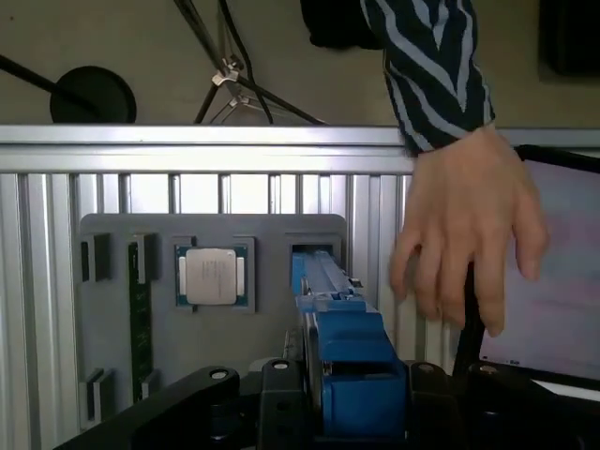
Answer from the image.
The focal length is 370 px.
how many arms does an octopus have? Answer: eight
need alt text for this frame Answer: A hand in a patterned sleeve reaches over a metal workbench beside a gray tray of computer parts.
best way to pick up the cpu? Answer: by its edges, without touching the contacts
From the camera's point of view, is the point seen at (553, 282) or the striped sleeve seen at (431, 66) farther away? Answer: the point seen at (553, 282)
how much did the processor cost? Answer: can't tell from the photo
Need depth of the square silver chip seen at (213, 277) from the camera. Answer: approximately 27.5 centimeters
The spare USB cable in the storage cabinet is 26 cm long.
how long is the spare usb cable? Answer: 26 cm
